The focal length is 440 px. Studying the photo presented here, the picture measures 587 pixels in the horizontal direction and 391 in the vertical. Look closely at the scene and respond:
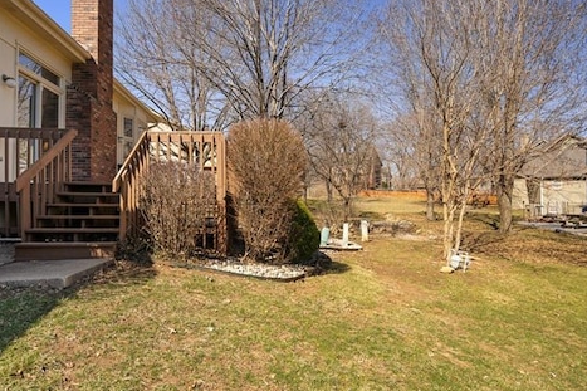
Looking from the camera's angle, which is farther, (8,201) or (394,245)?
(394,245)

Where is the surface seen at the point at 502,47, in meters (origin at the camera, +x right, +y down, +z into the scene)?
(4.84, -3.45, 10.36)

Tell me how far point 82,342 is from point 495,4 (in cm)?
1135

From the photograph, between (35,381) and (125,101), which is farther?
(125,101)

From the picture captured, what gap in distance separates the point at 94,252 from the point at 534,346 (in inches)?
210

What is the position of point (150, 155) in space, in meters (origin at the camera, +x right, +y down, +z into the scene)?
(-2.14, -0.60, 6.42)

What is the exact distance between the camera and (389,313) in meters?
5.25

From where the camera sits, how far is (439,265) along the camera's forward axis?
9.36 metres

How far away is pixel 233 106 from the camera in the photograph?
502 inches

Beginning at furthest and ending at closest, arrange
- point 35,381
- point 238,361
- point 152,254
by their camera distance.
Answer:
point 152,254
point 238,361
point 35,381

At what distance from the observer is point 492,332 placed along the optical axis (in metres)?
5.11

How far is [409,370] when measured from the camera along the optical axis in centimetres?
366

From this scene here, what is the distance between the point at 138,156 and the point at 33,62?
4199 mm

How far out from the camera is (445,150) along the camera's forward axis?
376 inches

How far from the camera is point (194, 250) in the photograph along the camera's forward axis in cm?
630

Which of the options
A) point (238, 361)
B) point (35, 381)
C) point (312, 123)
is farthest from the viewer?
point (312, 123)

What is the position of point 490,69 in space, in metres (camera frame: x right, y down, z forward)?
(4.25, -2.72, 9.61)

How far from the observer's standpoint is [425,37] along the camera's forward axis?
31.3ft

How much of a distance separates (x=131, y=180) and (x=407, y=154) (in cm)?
1374

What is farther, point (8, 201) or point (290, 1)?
point (290, 1)

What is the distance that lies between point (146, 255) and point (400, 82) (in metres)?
10.2

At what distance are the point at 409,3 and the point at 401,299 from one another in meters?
7.29

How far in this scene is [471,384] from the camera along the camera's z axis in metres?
3.62
